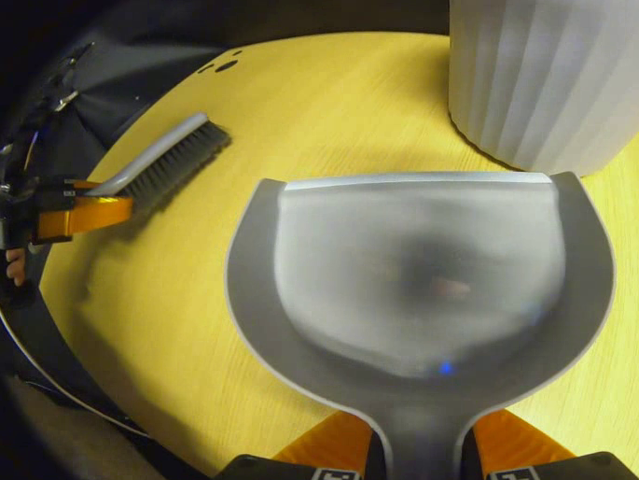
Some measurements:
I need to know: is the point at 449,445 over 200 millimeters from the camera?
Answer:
No.
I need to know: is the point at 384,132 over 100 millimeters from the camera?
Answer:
Yes.
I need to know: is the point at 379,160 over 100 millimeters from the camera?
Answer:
Yes.
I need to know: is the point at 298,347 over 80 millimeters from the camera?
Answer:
Yes.
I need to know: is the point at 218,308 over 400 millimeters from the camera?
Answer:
No.
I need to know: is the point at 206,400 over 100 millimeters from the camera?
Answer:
Yes.
